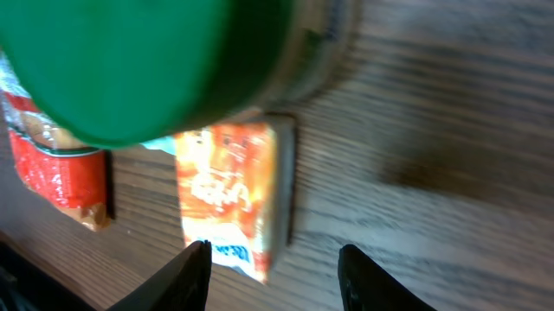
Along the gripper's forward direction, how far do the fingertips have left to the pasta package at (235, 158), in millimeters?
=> 30 mm.
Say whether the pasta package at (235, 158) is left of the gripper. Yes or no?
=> Yes.
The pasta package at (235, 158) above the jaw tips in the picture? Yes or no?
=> Yes.
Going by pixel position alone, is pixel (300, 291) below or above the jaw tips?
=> Below.
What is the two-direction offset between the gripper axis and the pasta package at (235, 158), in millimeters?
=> Left 16 mm, up 23 mm.
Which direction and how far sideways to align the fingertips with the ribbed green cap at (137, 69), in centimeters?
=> Left 2.3 cm.
